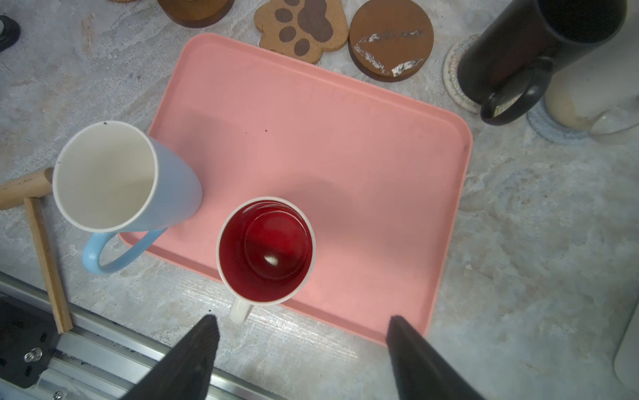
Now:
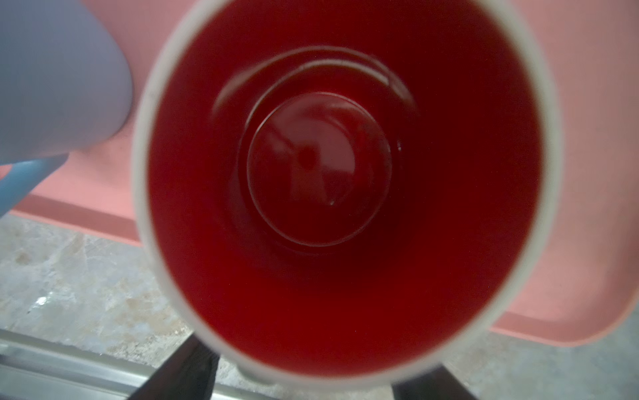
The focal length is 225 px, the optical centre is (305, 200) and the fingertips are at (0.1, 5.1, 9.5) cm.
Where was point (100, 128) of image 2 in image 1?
[186, 215]
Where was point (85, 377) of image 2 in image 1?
[131, 351]
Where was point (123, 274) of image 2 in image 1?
[172, 287]
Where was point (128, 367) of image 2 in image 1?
[158, 346]
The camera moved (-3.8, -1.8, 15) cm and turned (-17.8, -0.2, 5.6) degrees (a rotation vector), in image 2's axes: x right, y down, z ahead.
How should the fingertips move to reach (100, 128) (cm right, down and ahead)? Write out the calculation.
In image 1: (186, 215)
Lens distortion: small
With the camera's turn undone = (186, 215) rotated by (17.8, 0.2, -5.6) degrees = (183, 156)
Parallax in x = 183 - 100 = 83 px
Pixels from centre = 183 - 305 = -122 px
Depth = (focal length · move right - pixels from centre · move ahead) / parallax = (225 · (-3.8) - (-122) · 15) / 83 = (-855 - (-1830)) / 83 = 975 / 83 = 11.7 cm
Right of the camera ≈ -10.7 cm
Down from the camera ≈ -3.5 cm
Offset = (right, down, depth) - fingertips = (-10.7, -3.5, 11.7) - (0.1, 5.1, 9.5) = (-10.8, -8.6, 2.2) cm
Between the fingers? no
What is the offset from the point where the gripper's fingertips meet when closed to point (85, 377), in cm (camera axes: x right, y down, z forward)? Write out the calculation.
In image 1: (131, 351)
Lens distortion: small
With the camera's turn undone = (131, 351) rotated by (17.8, 0.2, -5.6) degrees = (167, 278)
Parallax in y = 278 - 377 = -99 px
Pixels from centre = 278 - 200 = 78 px
Depth = (focal length · move down - pixels from centre · move ahead) / parallax = (225 · (-1.8) - 78 · 15) / (-99) = (-405 - 1170) / (-99) = -1575 / (-99) = 15.9 cm
Right of the camera ≈ -15.6 cm
Down from the camera ≈ 11.7 cm
Offset = (right, down, depth) - fingertips = (-15.6, 11.7, 15.9) - (0.1, 5.1, 9.5) = (-15.7, 6.6, 6.4) cm
Between the fingers? no
